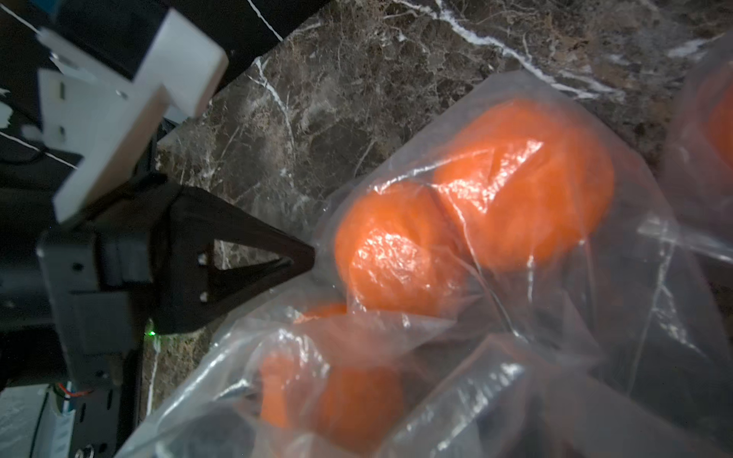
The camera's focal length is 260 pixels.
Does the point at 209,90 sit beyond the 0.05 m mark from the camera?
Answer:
Yes.
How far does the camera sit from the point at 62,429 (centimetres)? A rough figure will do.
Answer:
About 25 cm.
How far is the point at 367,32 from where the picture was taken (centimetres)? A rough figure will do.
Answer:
About 26 cm.
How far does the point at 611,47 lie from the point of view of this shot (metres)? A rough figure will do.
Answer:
About 0.16 m.
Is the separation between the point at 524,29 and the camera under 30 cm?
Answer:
Yes.
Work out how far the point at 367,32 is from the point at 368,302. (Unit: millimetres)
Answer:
About 262 mm.
